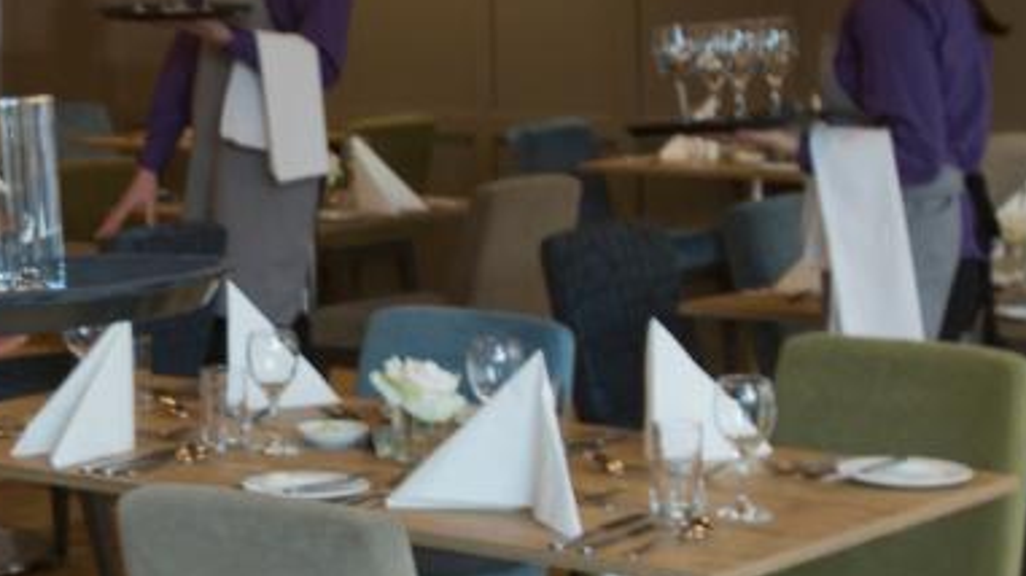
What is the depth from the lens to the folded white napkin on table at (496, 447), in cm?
428.9
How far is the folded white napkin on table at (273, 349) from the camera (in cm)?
519.5
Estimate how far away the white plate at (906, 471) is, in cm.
451.2
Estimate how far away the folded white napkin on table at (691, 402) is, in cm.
450.4
